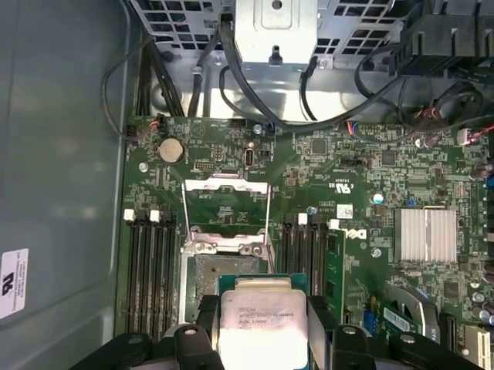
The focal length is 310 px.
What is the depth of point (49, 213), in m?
0.165
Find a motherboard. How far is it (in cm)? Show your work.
Position in the image: (381, 223)
Edges: (121, 225), (487, 251)
Apparent span = sqrt((487 - 121)^2 + (251 - 225)^2) = 367 px
Real span: about 30.0 cm
Distance = focal length * real span / apparent span = 310 * 30.0 / 367 = 25.3 cm
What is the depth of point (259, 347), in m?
0.147
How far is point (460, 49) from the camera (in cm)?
18.2
